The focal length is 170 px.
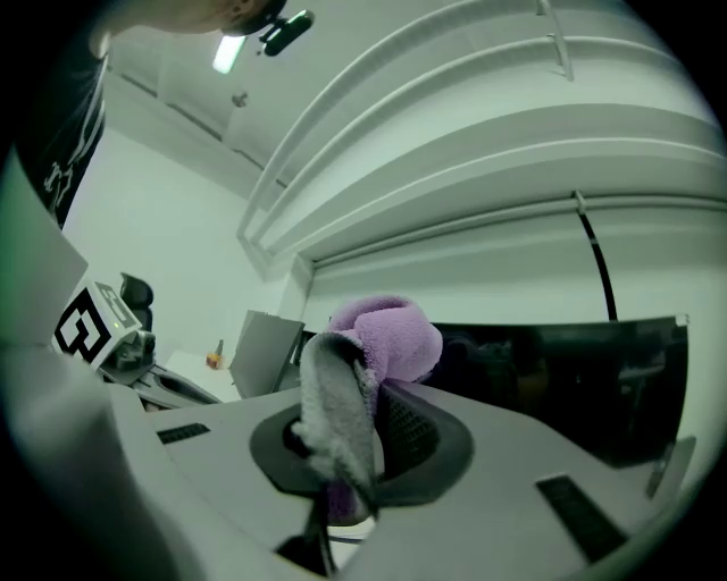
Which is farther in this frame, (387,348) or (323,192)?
(323,192)

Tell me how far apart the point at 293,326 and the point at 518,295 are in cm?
80.8

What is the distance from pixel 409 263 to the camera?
3.015 feet

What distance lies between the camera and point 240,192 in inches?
77.10

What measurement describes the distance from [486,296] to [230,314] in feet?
7.66

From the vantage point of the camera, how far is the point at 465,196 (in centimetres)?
65.3

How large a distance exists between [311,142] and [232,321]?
269.4 cm

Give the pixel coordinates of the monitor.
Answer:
(568, 380)

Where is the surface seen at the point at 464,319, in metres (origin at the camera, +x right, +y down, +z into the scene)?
(0.392, 0.111, 0.632)

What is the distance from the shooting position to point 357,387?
0.09 metres

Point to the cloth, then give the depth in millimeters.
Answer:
[381, 340], 104 millimeters

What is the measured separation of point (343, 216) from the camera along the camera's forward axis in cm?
117.6

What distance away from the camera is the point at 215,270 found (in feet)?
5.31

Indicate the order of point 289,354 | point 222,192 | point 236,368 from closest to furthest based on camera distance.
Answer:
point 289,354 → point 236,368 → point 222,192

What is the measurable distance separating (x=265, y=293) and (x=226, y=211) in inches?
51.05

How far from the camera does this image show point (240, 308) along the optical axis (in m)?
1.79

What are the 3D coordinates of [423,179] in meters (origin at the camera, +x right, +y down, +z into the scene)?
(0.284, -0.563, 0.751)

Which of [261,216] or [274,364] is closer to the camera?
[274,364]

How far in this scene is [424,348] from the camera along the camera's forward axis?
116 mm
